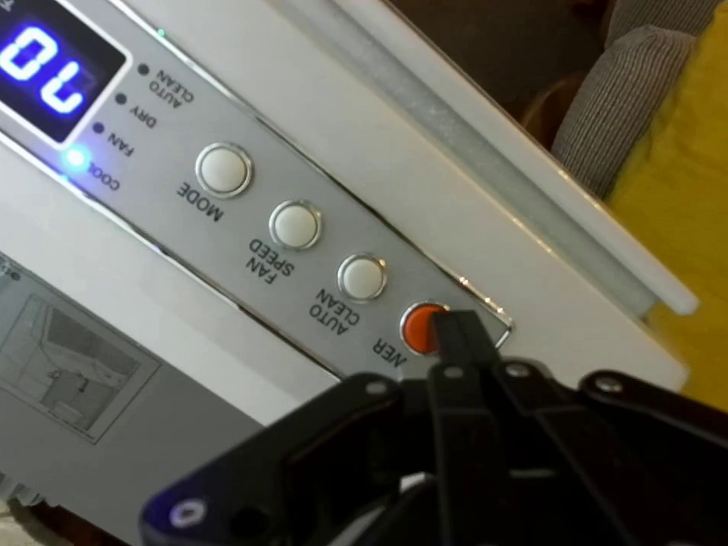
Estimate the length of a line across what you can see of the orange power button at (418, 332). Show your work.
Physical size ≈ 1.6 cm
Opposite edges: (414, 351), (427, 301)
Apparent size = √((427 − 414)² + (351 − 301)²) = 52 px
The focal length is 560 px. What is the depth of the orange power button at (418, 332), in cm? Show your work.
Distance = focal length × physical size ÷ apparent size = 560 × 1.6 ÷ 52 = 17.2 cm
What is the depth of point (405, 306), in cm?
17.3
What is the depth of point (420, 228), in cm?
17.0
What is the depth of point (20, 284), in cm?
18.2
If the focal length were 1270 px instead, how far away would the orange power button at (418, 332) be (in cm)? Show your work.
Distance = focal length × physical size ÷ apparent size = 1270 × 1.6 ÷ 52 = 39.1 cm
